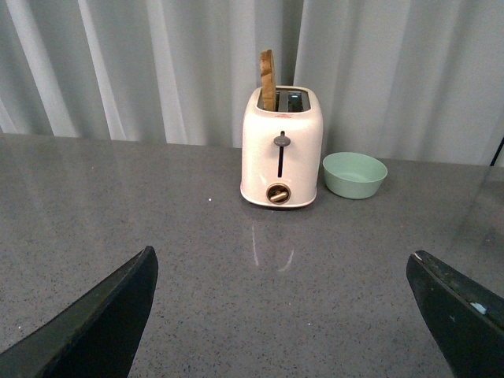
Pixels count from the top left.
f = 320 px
The TCP must translate sideways to align with the toaster, by 3.5 cm to the right.
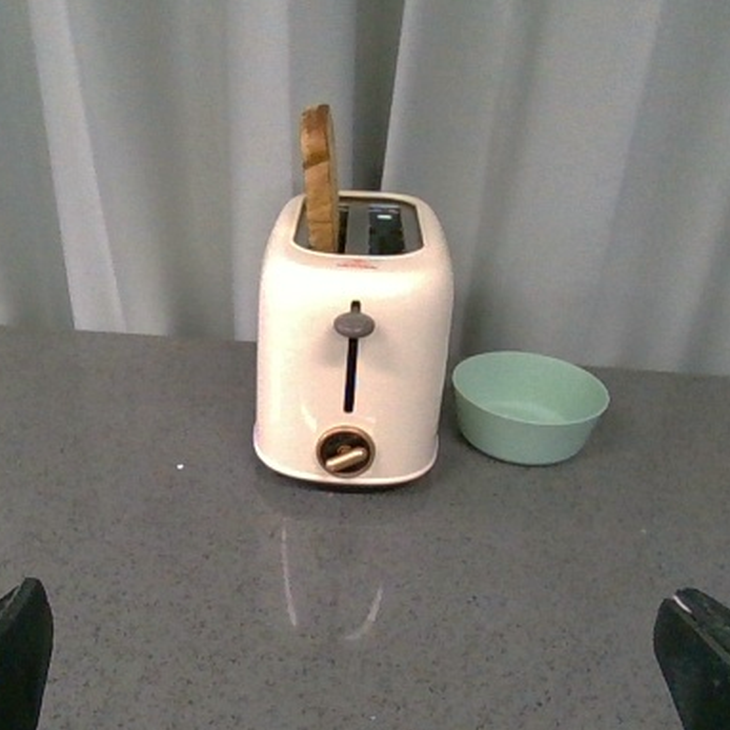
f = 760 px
The TCP must translate sideways to align with the toaster at [355, 338], by 3.7 cm to the right.
